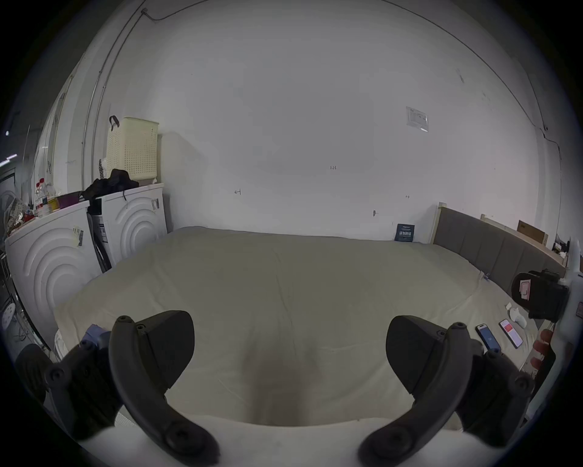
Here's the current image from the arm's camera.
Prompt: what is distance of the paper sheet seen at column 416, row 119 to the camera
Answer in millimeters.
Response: 905 mm

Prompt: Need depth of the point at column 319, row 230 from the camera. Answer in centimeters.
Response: 122.6 cm

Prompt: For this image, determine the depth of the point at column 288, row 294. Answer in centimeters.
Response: 55.7 cm

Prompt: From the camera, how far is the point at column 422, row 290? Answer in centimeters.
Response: 55.7 cm

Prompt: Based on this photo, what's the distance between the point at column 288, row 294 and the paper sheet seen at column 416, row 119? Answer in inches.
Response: 59.4 in

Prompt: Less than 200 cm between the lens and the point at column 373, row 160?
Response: yes

